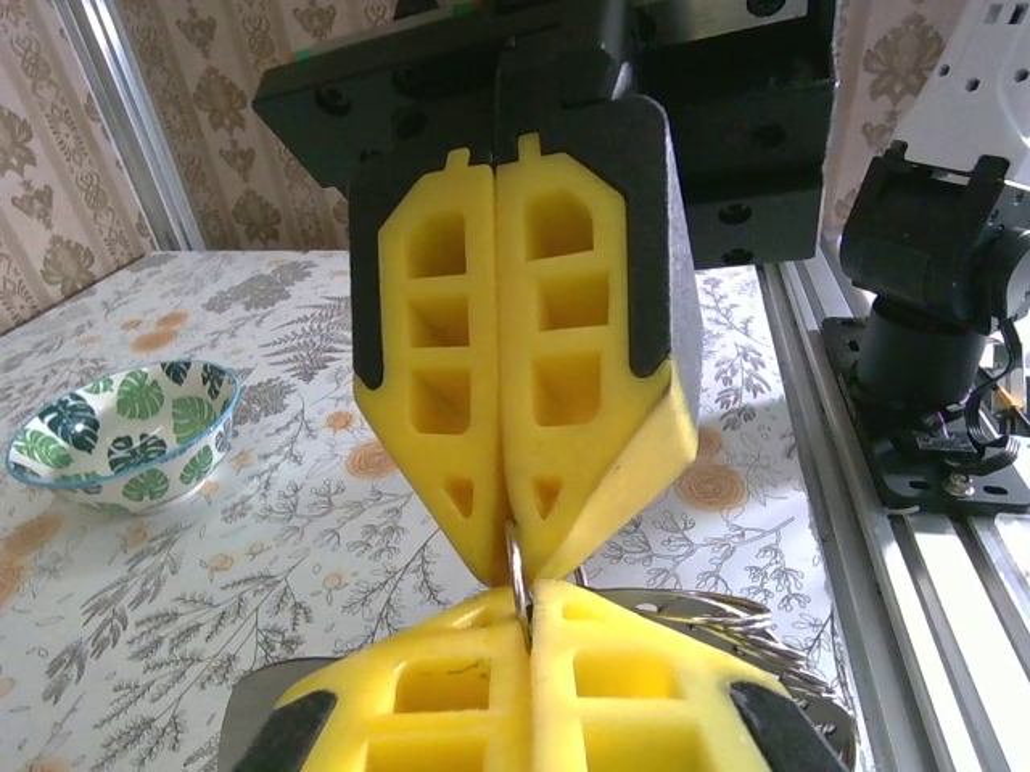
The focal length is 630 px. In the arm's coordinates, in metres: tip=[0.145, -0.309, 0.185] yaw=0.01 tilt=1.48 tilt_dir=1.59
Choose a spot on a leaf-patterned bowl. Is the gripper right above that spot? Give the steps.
Leaf-patterned bowl: pixel (137, 438)
Spot straight below the gripper: (532, 616)
Error right in the picture ≈ -0.270 m
Error up in the picture ≈ 0.267 m
Picture right, in the arm's axes = (cos(yaw), sin(yaw)) = (cos(0.01), sin(0.01)) = (1.000, 0.010)
Picture up, in the arm's axes = (-sin(yaw), cos(yaw)) = (-0.010, 1.000)
Move = error right × picture right + error up × picture up = -0.270 × (1.000, 0.010) + 0.267 × (-0.010, 1.000) = (-0.273, 0.264) m
New position = tip + move = (0.145, -0.309) + (-0.273, 0.264) = (-0.128, -0.045) m
Distance to move = √((-0.273)² + 0.264²) = 0.380 m
Lined up (within 0.02 m)? 0.380 ≥ 0.02, so no
